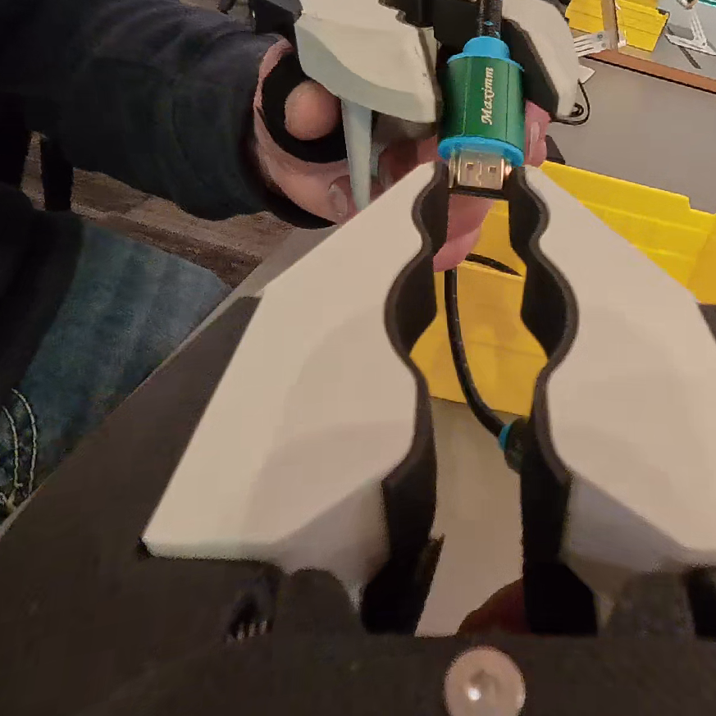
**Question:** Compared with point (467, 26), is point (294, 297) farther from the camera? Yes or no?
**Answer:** No.

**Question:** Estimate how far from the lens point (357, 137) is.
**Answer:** Around 0.169 metres.

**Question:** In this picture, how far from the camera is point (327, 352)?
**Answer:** Around 0.089 metres.

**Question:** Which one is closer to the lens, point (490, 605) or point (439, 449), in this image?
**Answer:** Point (490, 605).

